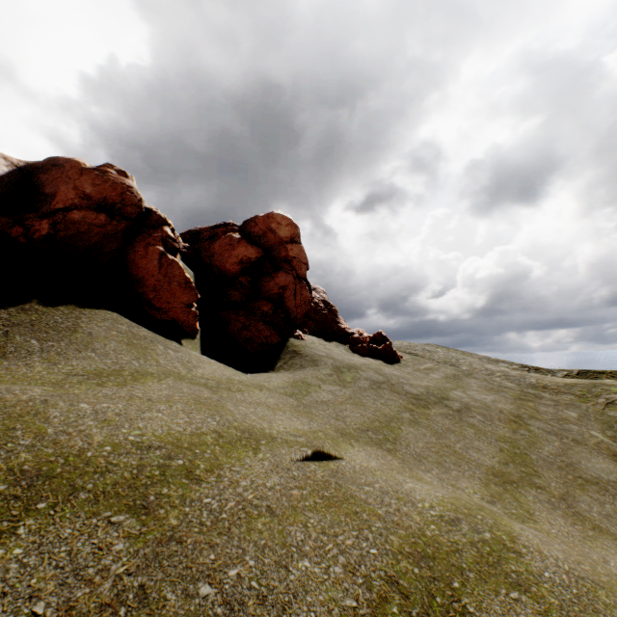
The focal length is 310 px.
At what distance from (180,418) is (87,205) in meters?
8.46

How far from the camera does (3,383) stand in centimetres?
511

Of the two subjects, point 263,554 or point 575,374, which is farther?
point 575,374

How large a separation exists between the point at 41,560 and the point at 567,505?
34.8 feet

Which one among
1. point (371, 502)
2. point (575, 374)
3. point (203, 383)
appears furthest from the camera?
point (575, 374)

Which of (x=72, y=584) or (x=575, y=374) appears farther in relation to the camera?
(x=575, y=374)

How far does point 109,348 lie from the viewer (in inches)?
295

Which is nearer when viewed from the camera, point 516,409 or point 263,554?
point 263,554

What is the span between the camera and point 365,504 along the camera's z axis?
442cm

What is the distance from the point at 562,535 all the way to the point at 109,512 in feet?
26.7

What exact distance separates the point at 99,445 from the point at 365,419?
7.40 m

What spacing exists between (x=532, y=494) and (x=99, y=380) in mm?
10576

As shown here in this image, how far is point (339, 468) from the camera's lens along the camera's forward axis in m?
5.61

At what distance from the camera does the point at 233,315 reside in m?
15.7

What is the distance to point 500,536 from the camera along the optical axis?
454 centimetres

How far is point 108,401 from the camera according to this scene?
16.4 feet

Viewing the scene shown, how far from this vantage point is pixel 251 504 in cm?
374

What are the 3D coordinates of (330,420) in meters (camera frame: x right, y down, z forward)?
(0.61, 3.15, 8.66)

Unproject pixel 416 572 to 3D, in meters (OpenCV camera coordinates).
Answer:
(1.23, 2.99, 3.50)

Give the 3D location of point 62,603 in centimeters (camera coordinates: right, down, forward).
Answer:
(-191, 229, 240)

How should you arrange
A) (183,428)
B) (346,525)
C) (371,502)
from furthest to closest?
(183,428) → (371,502) → (346,525)

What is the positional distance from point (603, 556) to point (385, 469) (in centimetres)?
417

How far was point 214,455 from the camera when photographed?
14.7ft
